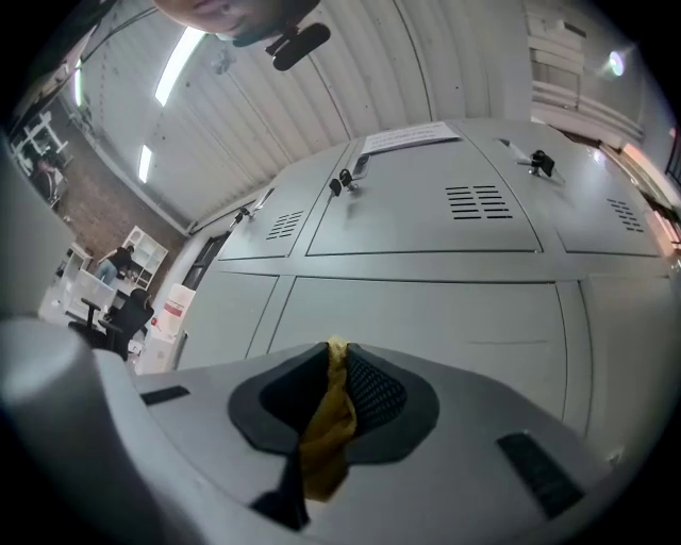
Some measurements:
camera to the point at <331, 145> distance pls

That's 1326 mm.

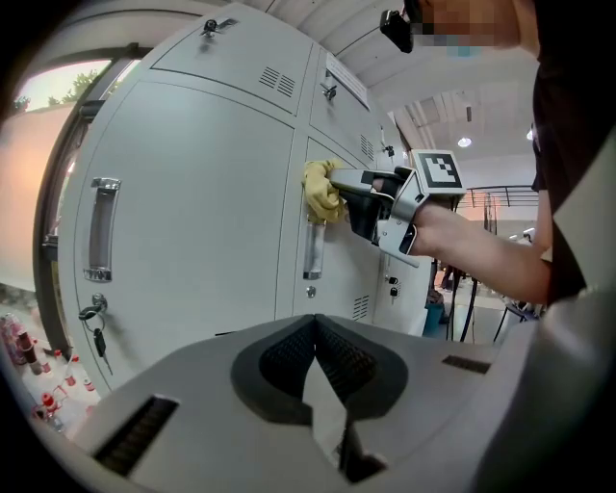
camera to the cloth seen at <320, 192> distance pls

That's 196 mm.

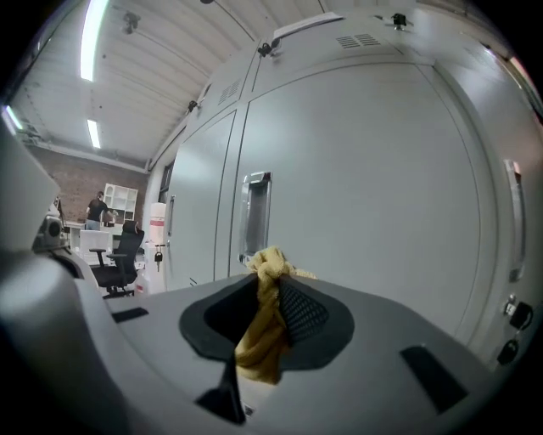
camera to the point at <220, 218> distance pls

That's 177 mm.

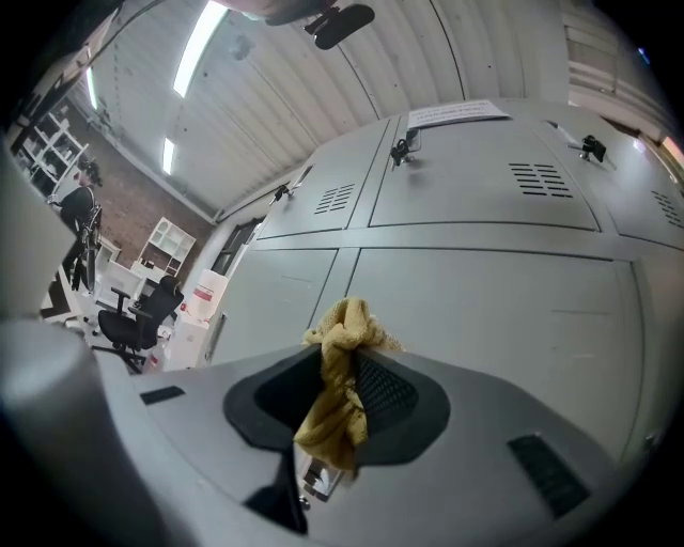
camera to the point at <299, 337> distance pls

That's 164 mm.

